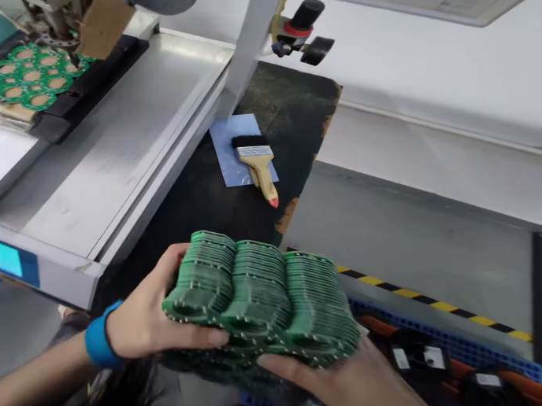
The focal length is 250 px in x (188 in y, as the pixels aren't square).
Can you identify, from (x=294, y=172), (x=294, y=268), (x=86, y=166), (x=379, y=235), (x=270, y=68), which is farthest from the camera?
(x=379, y=235)

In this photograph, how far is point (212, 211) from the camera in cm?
45.8

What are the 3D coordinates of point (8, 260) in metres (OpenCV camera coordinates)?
(-0.336, 0.112, 0.253)

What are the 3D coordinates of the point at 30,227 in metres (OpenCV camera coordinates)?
(-0.286, 0.049, 0.237)

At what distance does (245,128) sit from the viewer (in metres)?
0.519

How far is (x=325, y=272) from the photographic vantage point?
22.8 centimetres

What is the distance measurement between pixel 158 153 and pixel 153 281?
0.213 m

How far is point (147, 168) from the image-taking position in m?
0.303

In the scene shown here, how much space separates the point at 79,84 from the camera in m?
0.229

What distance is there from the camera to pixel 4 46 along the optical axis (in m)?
0.198

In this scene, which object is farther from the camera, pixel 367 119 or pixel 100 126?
pixel 367 119

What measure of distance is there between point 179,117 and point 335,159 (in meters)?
0.903

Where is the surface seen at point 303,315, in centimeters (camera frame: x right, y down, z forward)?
(1.6, 9.5, 19.6)

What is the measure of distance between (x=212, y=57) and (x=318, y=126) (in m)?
0.298

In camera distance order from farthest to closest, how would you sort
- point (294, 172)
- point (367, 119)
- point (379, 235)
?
point (379, 235) → point (367, 119) → point (294, 172)

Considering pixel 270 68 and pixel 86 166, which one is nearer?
pixel 86 166

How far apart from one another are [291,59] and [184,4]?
86.5 cm

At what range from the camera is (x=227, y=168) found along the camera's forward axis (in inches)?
19.10

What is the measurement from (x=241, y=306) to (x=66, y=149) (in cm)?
32.9

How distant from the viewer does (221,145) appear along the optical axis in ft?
1.620

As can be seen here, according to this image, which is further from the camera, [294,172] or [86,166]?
[294,172]

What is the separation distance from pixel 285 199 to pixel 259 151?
13.3 cm

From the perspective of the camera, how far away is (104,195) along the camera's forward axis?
0.277 m
